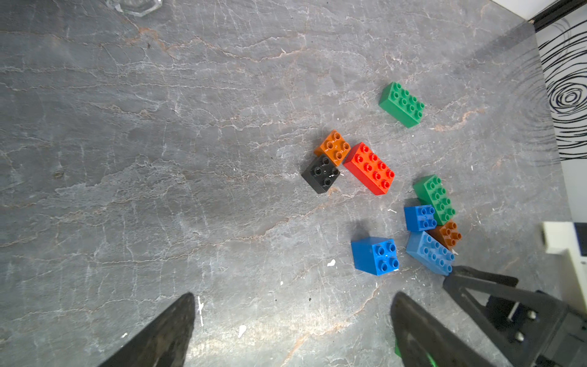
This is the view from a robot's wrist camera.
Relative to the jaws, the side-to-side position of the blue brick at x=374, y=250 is ninety millimetres to the right.
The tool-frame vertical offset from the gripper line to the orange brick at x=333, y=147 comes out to sixteen millimetres up.
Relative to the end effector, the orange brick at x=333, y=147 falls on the right.
